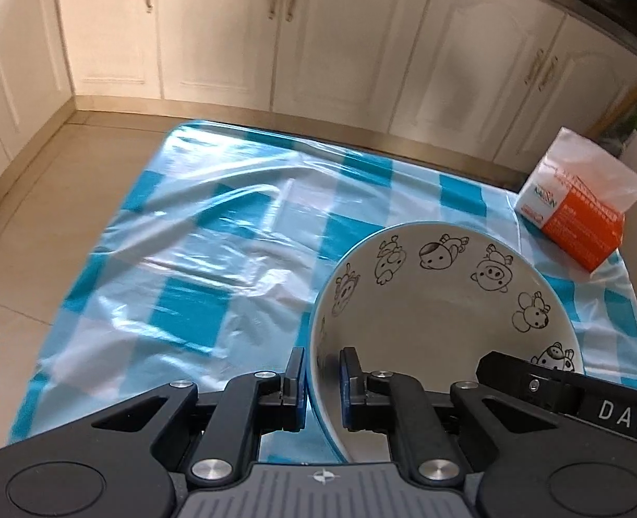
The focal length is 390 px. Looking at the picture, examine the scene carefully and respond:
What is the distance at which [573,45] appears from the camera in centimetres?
83.3

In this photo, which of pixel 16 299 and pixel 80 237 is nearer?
pixel 16 299

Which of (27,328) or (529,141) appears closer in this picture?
(27,328)

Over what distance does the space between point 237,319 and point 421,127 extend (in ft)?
3.631

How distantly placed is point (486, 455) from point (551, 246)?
0.371 meters

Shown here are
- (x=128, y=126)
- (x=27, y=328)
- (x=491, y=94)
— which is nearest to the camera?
(x=27, y=328)

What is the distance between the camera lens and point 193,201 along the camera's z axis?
0.317 meters

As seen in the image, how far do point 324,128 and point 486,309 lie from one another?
1154mm

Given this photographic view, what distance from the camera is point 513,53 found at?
914 millimetres

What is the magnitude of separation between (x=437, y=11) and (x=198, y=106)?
813 mm

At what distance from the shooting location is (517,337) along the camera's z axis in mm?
176

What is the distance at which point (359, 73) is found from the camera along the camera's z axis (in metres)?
1.063

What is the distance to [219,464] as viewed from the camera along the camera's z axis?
0.200 ft

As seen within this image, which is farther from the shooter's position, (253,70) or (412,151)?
(412,151)

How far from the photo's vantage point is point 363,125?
120.8 centimetres

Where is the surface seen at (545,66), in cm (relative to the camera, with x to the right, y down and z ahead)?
(67.1, -58.0, 91.3)

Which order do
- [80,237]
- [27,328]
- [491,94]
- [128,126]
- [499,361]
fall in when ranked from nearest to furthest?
[499,361], [27,328], [80,237], [491,94], [128,126]

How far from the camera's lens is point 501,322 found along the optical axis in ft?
0.588

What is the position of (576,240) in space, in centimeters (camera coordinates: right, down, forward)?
(27.2, -2.1, 34.7)

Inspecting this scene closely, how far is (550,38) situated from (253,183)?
1045 mm

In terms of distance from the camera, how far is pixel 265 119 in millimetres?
1233

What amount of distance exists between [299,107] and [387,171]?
2.949ft

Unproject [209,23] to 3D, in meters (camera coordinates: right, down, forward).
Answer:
(-0.323, -0.686, 0.960)
